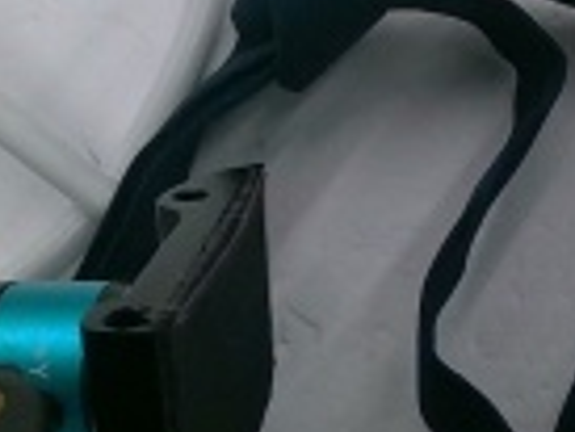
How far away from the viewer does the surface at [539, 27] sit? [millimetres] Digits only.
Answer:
117
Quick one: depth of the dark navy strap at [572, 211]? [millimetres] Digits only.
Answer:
117
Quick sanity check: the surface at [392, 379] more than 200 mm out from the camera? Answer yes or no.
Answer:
No.
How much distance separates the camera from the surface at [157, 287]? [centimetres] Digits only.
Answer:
7.4
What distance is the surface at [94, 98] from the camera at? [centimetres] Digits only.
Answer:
14.0
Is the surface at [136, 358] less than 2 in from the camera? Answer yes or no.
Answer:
No.
